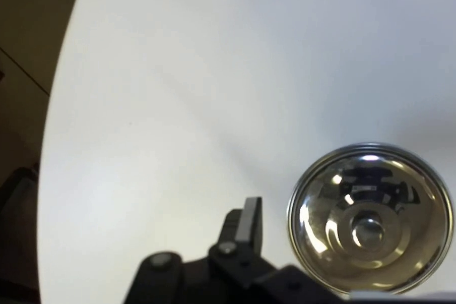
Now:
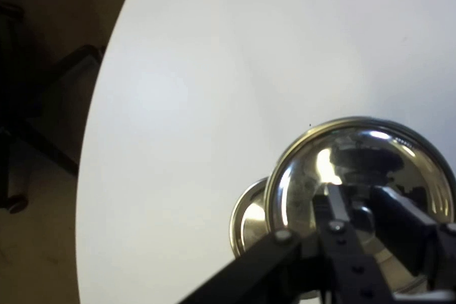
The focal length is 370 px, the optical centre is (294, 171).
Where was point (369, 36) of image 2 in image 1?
[336, 125]
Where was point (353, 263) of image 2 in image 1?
on the gripper
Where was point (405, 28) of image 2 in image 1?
[374, 106]
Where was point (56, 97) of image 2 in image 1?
[2, 231]
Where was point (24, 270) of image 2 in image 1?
out of view
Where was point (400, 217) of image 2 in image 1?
on the gripper
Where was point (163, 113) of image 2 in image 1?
hidden
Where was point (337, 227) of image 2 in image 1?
on the gripper
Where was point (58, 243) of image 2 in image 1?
out of view
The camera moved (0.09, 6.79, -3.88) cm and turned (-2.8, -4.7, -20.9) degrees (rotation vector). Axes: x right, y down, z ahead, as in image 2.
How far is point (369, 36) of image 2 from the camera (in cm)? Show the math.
In image 1: (336, 125)
Lens distortion: small
Without the rotation = (336, 125) rotated by (2.8, 4.7, 20.9) degrees = (384, 130)
Parallax in y = 130 - 36 = 94 px
Pixels from centre = 130 - 171 = -41 px
Depth = (focal length × move down - pixels from centre × move ahead) / parallax = (370 × 6.79 - (-41) × (-3.88)) / 94 = (2512.3 - 159.08) / 94 = 2353.22 / 94 = 25.0 cm
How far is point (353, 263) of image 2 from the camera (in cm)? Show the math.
In image 1: it moves with the camera, so can't triangulate
Estimated depth ≈ 10.2 cm
